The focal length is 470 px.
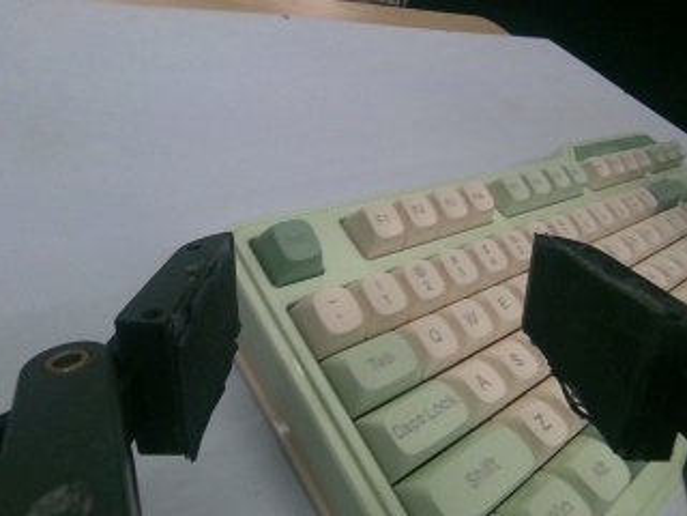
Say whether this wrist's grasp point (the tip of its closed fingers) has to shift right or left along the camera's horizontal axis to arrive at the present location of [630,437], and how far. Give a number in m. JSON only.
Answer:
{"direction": "right", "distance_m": 0.037}

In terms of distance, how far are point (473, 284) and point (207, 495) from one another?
0.110 metres

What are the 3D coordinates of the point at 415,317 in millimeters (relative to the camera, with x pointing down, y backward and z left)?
(19, -154, -24)

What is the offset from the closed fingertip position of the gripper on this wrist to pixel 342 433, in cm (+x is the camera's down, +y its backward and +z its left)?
(4.4, -1.0, 0.8)

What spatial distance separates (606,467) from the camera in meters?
0.139

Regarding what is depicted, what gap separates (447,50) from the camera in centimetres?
44.1

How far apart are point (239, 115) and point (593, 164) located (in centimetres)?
20.1

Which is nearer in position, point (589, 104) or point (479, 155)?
point (479, 155)

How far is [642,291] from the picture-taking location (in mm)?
75

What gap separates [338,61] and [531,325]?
29.4 cm

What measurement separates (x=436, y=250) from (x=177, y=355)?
129 mm

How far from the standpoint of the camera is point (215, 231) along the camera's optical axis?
0.192 m

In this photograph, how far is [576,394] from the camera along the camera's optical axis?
86 mm

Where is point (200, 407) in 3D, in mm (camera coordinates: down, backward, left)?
(25, -77, 24)

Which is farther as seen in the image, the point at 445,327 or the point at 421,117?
the point at 421,117

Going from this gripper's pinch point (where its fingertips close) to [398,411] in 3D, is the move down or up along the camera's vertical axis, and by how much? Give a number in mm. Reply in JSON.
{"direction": "down", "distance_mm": 40}

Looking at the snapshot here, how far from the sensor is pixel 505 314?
167mm

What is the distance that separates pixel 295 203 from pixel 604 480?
0.519 feet

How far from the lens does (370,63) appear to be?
362mm

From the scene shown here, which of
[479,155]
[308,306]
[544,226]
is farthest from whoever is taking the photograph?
[479,155]

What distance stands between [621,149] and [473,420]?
0.268 metres

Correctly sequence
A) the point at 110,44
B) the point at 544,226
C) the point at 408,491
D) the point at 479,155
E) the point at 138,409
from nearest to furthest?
1. the point at 138,409
2. the point at 408,491
3. the point at 544,226
4. the point at 110,44
5. the point at 479,155

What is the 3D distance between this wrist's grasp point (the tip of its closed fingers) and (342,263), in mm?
50

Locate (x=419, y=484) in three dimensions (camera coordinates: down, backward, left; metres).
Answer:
(0.057, -0.116, -0.019)

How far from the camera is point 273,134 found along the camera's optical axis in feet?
0.830

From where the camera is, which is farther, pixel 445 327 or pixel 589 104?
pixel 589 104

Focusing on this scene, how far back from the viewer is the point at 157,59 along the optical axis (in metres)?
0.267
